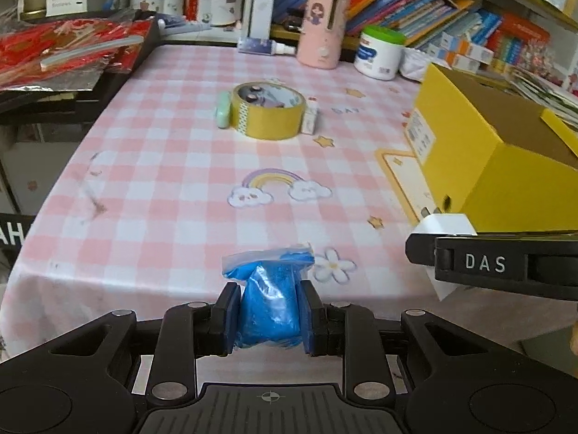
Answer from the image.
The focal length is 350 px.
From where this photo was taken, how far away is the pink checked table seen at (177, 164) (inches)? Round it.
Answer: 14 in
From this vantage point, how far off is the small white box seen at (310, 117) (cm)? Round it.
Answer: 42 cm
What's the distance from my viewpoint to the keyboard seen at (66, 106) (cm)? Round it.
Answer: 43 cm
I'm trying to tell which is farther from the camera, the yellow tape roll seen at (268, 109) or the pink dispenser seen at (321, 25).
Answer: the pink dispenser
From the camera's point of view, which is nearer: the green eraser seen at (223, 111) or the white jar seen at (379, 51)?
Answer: the green eraser
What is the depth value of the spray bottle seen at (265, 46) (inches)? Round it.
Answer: 25 in
